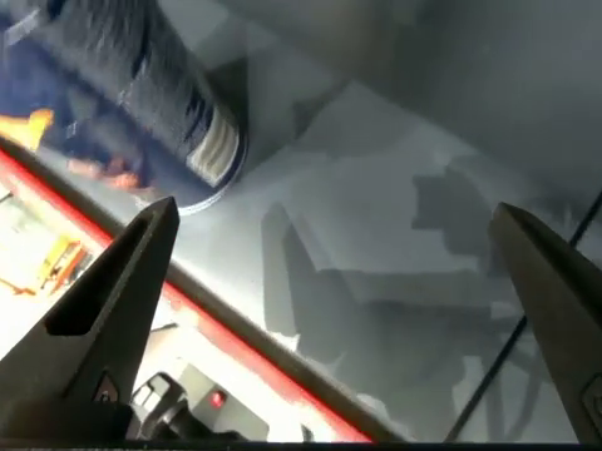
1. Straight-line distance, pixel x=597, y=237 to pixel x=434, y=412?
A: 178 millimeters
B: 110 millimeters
B
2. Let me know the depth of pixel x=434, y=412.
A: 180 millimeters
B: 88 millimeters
A
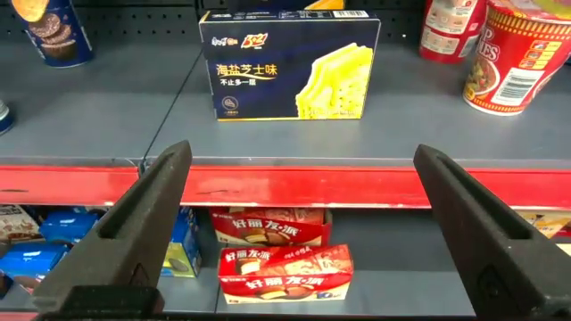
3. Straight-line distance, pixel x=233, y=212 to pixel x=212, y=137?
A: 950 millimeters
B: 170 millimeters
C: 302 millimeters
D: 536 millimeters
C
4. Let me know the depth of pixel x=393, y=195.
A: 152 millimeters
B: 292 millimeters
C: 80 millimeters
B
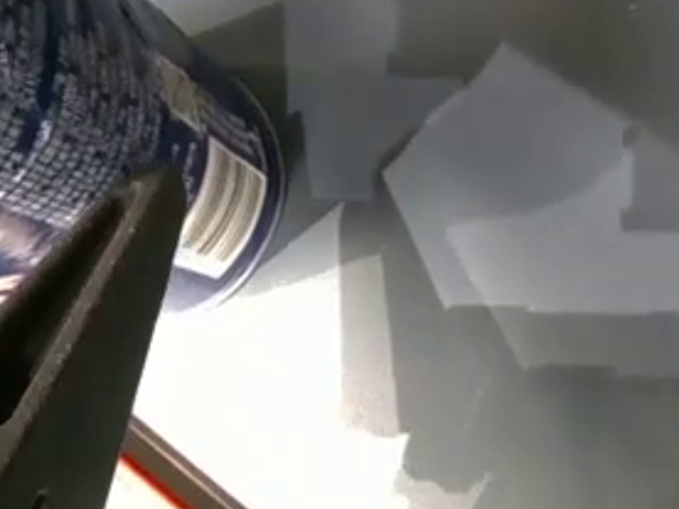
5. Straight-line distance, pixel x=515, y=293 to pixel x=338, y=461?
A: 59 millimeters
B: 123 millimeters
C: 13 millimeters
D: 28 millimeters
A
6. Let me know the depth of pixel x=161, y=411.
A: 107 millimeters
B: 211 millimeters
B
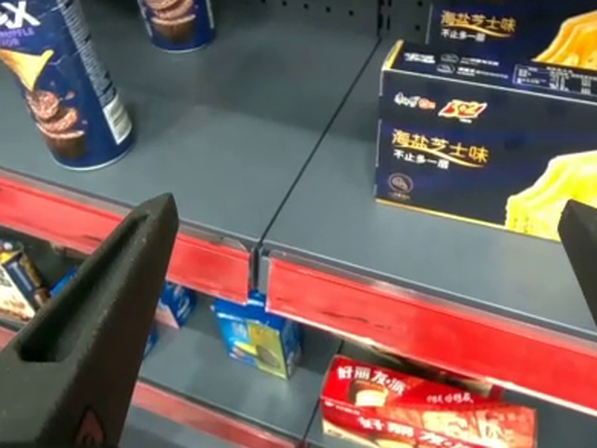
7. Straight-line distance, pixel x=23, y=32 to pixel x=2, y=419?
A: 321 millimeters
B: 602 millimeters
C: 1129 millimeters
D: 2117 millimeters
A
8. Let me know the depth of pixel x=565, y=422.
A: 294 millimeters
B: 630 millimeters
B
